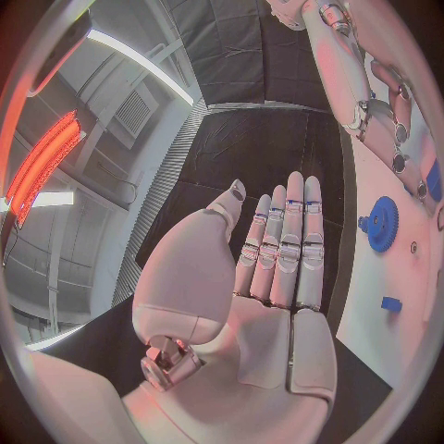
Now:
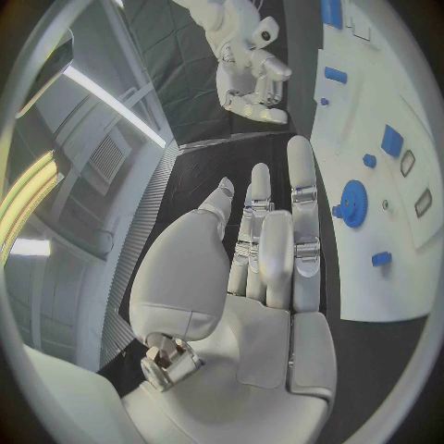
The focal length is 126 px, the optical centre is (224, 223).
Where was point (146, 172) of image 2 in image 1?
[172, 129]
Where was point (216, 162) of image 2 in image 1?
[246, 127]
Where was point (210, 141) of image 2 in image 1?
[241, 105]
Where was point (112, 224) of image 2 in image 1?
[136, 177]
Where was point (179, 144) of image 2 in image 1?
[208, 104]
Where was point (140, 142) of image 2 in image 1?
[167, 98]
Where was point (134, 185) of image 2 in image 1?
[159, 141]
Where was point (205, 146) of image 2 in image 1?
[235, 109]
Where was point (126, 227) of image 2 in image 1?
[149, 181]
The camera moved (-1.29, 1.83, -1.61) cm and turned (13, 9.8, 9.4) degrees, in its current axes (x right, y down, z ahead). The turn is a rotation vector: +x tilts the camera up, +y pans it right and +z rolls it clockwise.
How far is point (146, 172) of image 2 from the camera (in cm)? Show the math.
Same point in image 1: (172, 129)
Lens distortion: too large to triangulate
Depth by eye ~ 167.0 cm
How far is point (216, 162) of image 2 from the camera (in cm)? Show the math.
Same point in image 1: (246, 127)
Lens distortion: too large to triangulate
Depth by eye ~ 115.0 cm
